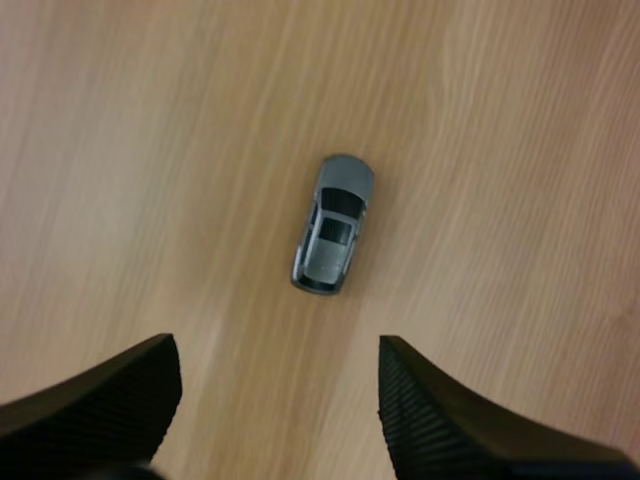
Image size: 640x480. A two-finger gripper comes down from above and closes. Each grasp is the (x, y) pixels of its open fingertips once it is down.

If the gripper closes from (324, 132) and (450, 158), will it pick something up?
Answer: No

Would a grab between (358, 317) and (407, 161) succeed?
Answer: No

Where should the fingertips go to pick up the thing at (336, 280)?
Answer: [[286, 209], [377, 237]]

